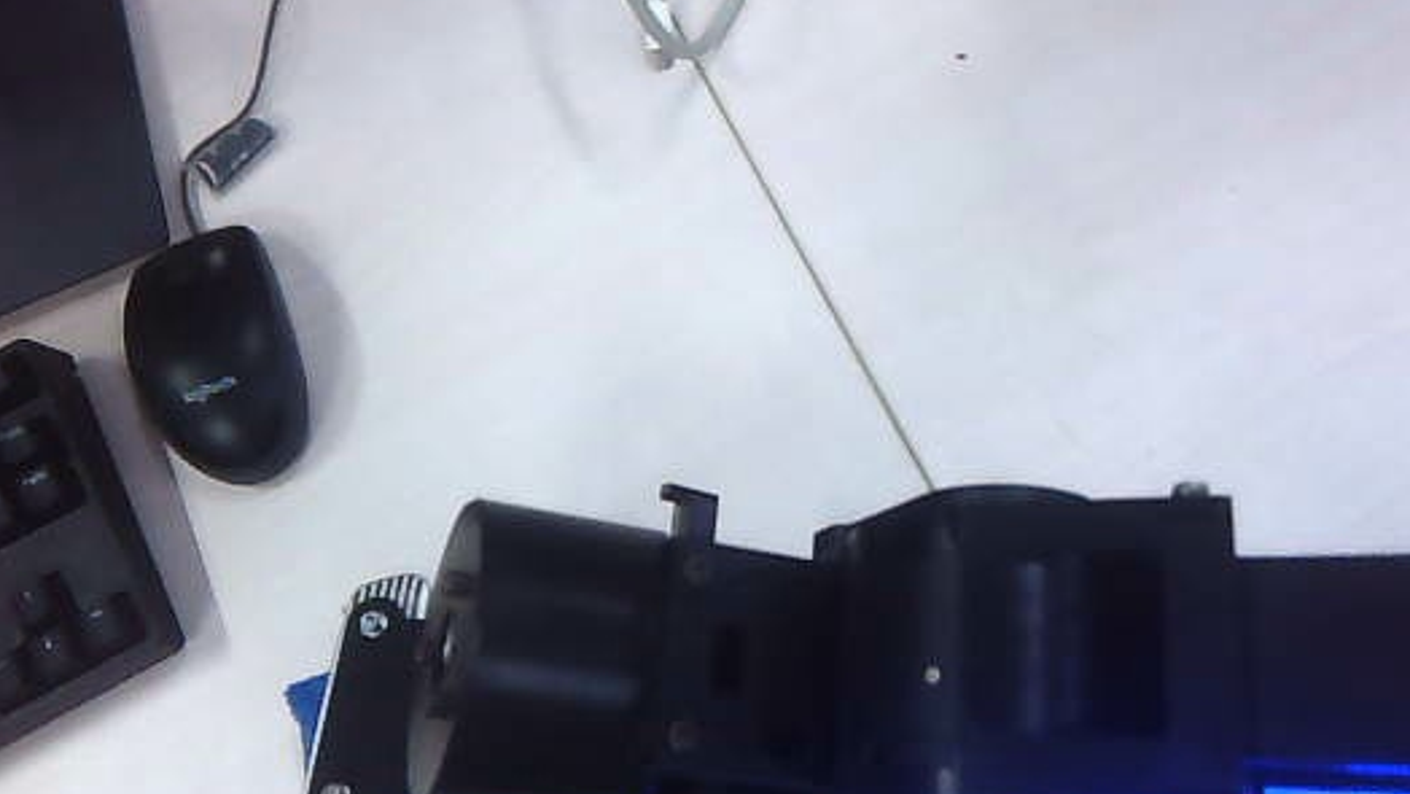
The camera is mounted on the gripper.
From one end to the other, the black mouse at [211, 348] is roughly 10.5 centimeters.
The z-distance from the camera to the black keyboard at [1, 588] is 45.4 centimeters.
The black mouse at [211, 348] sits 47.1 centimeters from the camera.
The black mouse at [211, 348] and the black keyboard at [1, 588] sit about 11.5 centimeters from each other.
